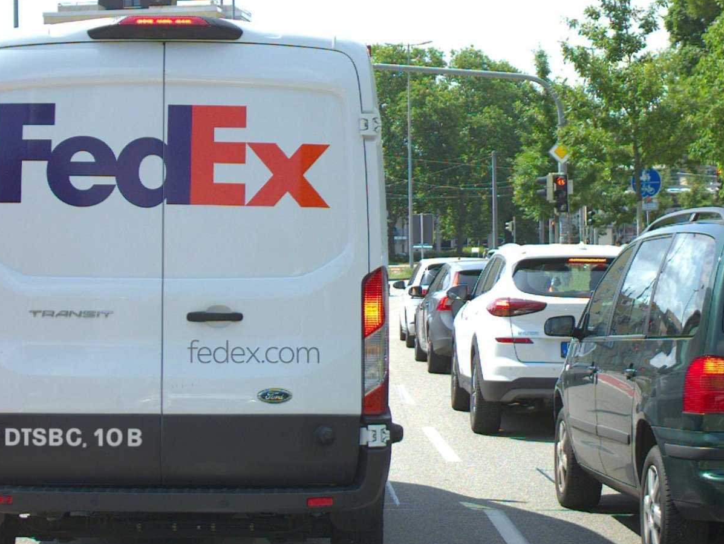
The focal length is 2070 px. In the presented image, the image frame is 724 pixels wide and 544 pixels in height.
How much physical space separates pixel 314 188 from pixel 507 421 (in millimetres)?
9322

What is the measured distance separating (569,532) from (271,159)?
397 cm

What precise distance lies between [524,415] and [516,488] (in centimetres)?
403

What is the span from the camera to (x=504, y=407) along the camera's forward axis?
17757 mm

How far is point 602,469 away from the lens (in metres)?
12.0

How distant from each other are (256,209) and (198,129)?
1.36 feet

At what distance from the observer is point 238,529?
969cm

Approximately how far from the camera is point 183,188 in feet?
28.5

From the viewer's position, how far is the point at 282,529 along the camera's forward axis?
9.50 meters

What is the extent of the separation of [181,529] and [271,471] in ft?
3.98

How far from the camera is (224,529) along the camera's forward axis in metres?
9.66

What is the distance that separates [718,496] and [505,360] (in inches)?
327

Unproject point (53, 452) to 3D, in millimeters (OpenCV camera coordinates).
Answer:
(-1292, 747, 8631)

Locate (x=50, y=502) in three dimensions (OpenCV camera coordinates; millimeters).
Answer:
(-1295, 951, 8566)

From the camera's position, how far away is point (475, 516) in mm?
12554

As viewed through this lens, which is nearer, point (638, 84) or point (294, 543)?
point (294, 543)

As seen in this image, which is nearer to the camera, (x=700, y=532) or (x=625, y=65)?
(x=700, y=532)

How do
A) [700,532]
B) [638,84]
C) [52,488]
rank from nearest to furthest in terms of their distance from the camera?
[52,488] → [700,532] → [638,84]

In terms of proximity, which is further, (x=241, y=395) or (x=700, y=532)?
(x=700, y=532)

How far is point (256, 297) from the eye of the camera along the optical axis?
8.68 m

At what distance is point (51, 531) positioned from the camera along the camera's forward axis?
9.54 m

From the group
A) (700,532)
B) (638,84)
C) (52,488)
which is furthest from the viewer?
(638,84)

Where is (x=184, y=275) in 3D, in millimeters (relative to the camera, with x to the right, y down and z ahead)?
(-745, 13, 8666)
